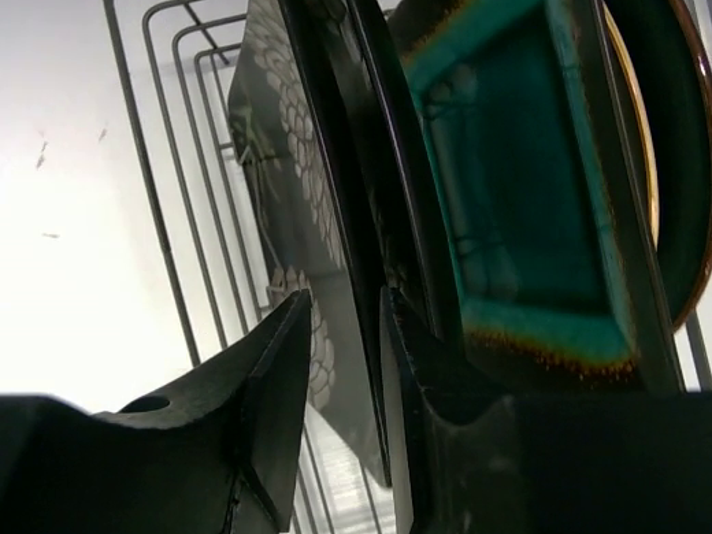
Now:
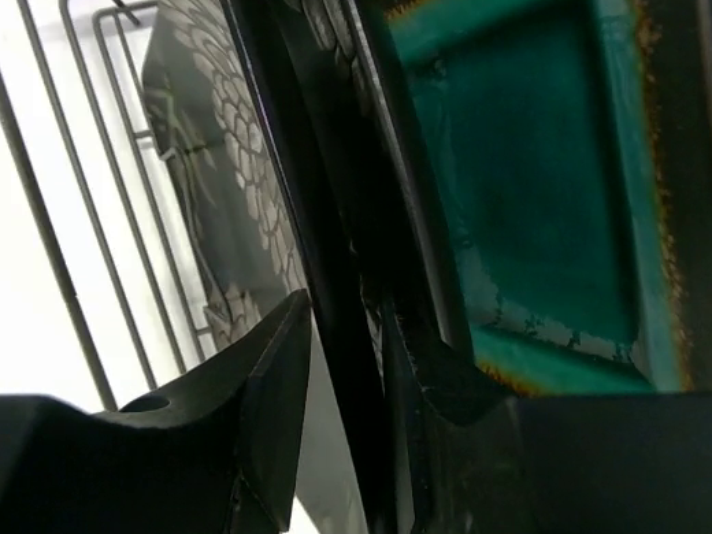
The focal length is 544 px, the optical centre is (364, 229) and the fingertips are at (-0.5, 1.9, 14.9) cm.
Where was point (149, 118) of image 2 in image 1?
[232, 133]
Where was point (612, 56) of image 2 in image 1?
[563, 63]
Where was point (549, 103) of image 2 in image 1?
[529, 98]
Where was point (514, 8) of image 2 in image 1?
[501, 29]
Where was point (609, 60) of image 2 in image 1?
[562, 66]
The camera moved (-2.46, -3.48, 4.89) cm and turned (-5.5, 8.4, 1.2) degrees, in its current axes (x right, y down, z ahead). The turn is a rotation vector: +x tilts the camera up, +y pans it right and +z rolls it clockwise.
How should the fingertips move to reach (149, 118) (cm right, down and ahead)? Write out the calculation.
Same point in image 1: (232, 133)
Lens distortion: small
Without the rotation = (232, 133) rotated by (5.5, -8.4, -1.2) degrees = (137, 76)
Shift in y = 76 − 118 = -42 px
Pixels from centre = 76 − 229 = -153 px
Depth = (focal length × move down − pixels from centre × move ahead) ÷ shift = (544 × (-3.48) − (-153) × 4.89) ÷ (-42) = (-1893.12 − (-748.17)) ÷ (-42) = -1144.95 ÷ (-42) = 27.3 cm
Right of the camera = (x − centre x) × depth ÷ focal length = (149 − 364) × 27.3 ÷ 544 = -10.8 cm
Down from the camera = (y − centre y) × depth ÷ focal length = (118 − 229) × 27.3 ÷ 544 = -5.6 cm
From the fingertips = (right, down, depth) − fingertips = (-10.8, -5.6, 27.3) − (-0.5, 1.9, 14.9) = (-10.3, -7.5, 12.4) cm
Between the fingers? no
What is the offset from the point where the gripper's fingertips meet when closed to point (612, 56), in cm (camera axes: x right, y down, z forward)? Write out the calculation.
Same point in image 1: (563, 63)
Lens distortion: small
Without the rotation = (563, 63) rotated by (5.5, -8.4, -1.2) degrees = (478, 9)
Shift in x = 478 − 612 = -134 px
Pixels from centre = 478 − 364 = 114 px
Depth = (focal length × move right − pixels from centre × move ahead) ÷ shift = (544 × (-2.46) − 114 × 4.89) ÷ (-134) = (-1338.24 − 557.46) ÷ (-134) = -1895.7 ÷ (-134) = 14.1 cm
Right of the camera ≈ 6.6 cm
Down from the camera ≈ -4.6 cm
From the fingertips = (right, down, depth) − fingertips = (6.6, -4.6, 14.1) − (-0.5, 1.9, 14.9) = (7.1, -6.5, -0.8) cm
Between the fingers? no
